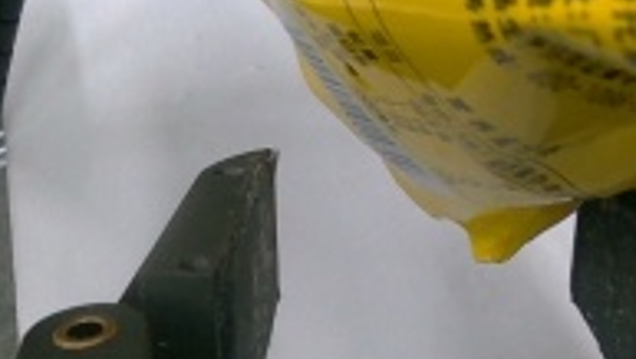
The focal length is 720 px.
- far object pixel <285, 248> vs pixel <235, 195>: pixel <285, 248>
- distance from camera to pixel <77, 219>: 22 cm
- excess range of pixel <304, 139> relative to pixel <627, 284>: 14 cm
